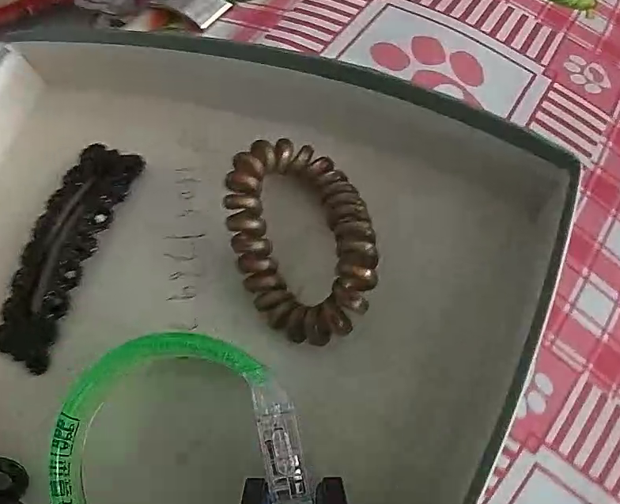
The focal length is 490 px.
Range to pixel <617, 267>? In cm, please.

About 13.8 cm.

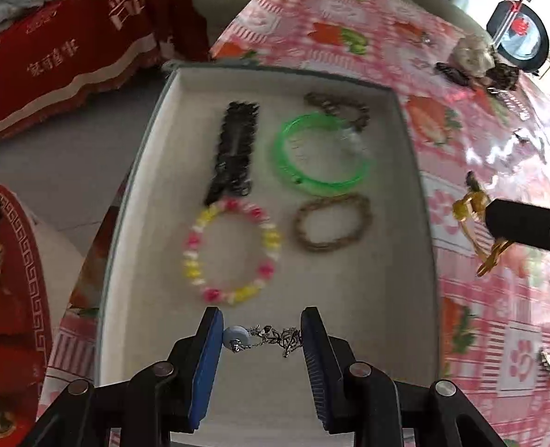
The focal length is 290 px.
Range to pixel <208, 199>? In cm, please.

About 19.8 cm.

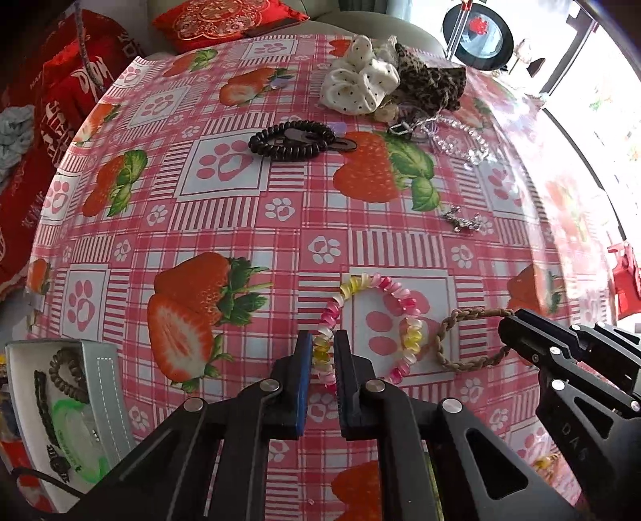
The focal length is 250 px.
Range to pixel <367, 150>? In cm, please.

About 17.9 cm.

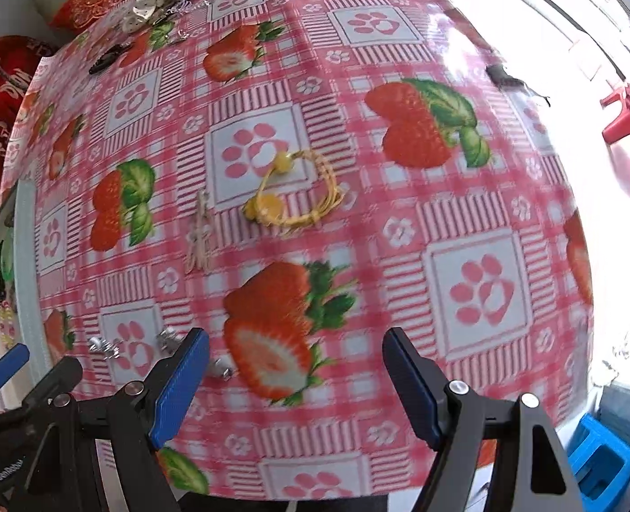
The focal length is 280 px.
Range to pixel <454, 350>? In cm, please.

About 14.7 cm.

